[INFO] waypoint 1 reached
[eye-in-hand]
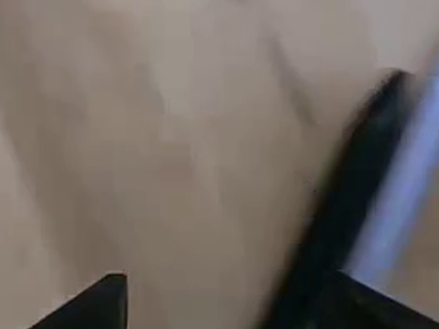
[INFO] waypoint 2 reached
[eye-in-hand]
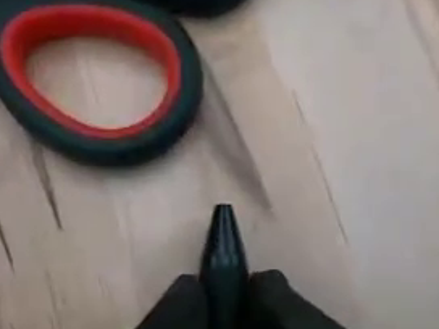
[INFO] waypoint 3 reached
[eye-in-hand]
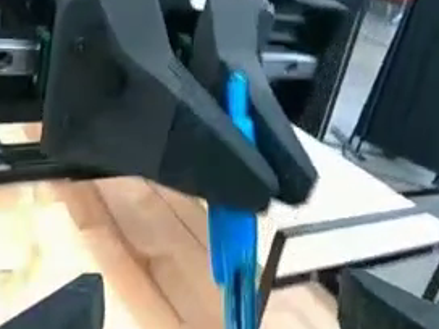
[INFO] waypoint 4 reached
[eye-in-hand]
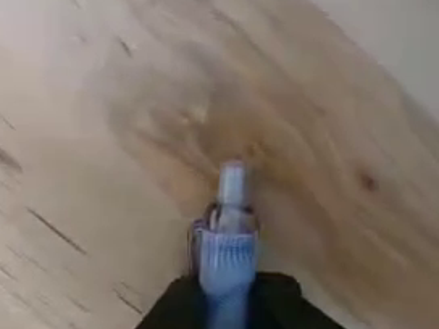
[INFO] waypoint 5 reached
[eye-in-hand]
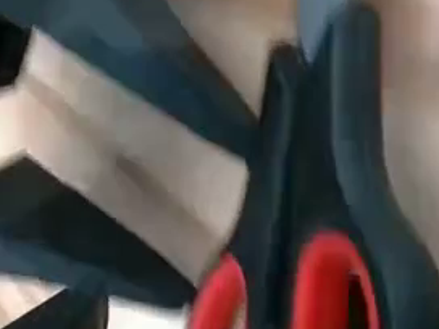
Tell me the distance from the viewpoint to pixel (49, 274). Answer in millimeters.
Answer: 127mm from the camera.
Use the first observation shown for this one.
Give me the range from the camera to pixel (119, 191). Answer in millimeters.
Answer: 127mm or so.
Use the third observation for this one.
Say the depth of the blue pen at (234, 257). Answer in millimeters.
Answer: The blue pen at (234, 257) sits about 135mm away.
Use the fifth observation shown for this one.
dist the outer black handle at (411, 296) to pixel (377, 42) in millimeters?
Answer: That's roughly 42mm.
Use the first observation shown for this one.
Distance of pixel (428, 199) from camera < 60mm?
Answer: No
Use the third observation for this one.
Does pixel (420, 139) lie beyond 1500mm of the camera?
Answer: Yes
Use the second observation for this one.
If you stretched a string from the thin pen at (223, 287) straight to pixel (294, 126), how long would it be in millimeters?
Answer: Around 34mm.
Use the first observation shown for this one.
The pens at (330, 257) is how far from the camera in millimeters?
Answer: It's roughly 121mm from the lens.
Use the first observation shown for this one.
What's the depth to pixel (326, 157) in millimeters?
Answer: Pixel (326, 157) sits about 123mm away.
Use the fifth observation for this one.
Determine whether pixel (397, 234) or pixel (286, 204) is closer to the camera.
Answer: Pixel (397, 234) is closest.
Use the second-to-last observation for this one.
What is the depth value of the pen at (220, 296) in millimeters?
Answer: It's 97mm away.
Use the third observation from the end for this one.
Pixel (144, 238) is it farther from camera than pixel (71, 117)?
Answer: Yes
